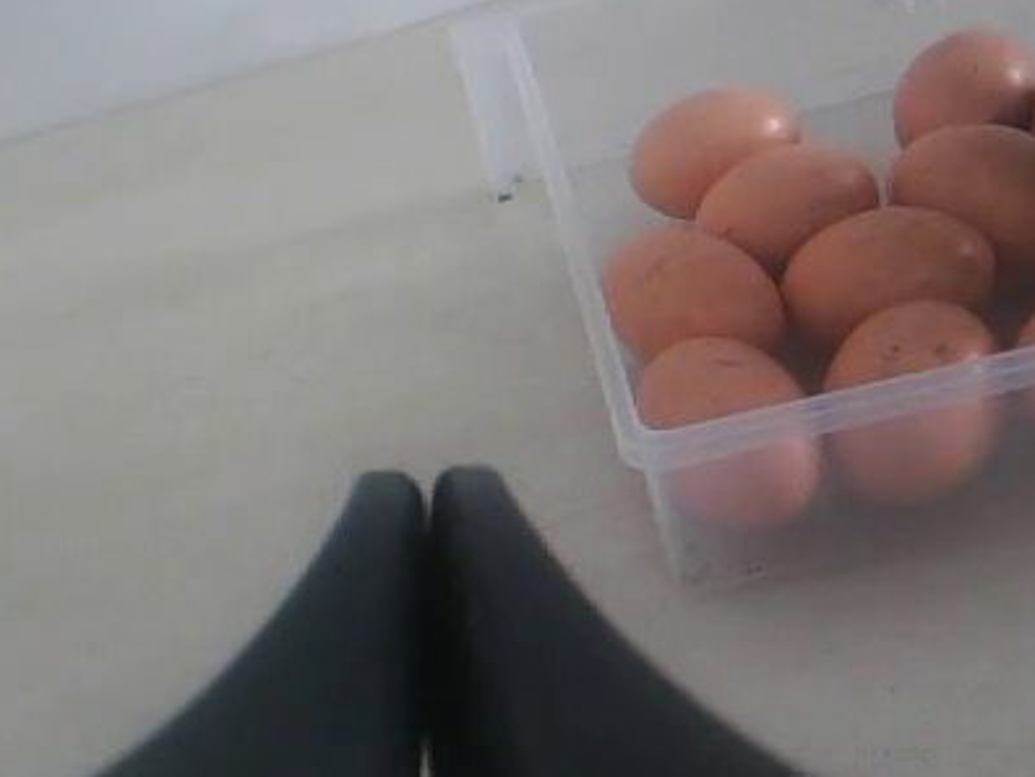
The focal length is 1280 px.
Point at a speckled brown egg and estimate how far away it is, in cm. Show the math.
Location: (780, 196)
Edges: (730, 239), (852, 154)
Span in pixels = √((852 - 730)² + (239 - 154)²) = 149 px
Real span ≈ 4.4 cm
Depth = focal length × real span / span in pixels = 1280 × 4.4 / 149 = 37.8 cm
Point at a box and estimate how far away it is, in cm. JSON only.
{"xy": [814, 16], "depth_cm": 46.3}
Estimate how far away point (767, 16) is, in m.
0.46
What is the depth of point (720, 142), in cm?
41.0
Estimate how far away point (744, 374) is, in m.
0.32
